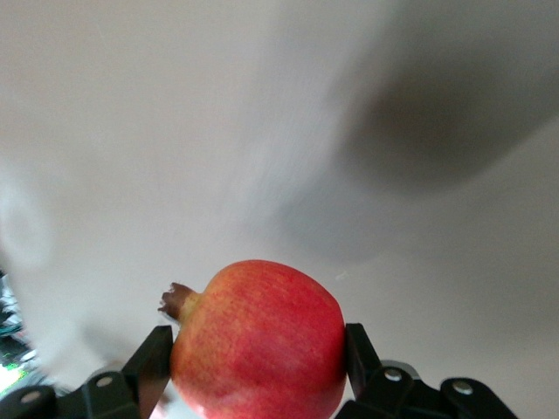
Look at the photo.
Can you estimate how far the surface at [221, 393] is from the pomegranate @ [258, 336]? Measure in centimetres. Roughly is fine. 2 cm
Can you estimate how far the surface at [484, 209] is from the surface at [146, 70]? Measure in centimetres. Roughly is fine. 23 cm
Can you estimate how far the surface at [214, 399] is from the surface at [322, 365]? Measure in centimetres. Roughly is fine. 4 cm
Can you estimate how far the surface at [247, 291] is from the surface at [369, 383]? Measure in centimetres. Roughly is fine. 5 cm
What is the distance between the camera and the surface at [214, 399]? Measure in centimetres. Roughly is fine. 12 cm
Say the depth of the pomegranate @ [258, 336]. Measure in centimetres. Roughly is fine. 12 cm
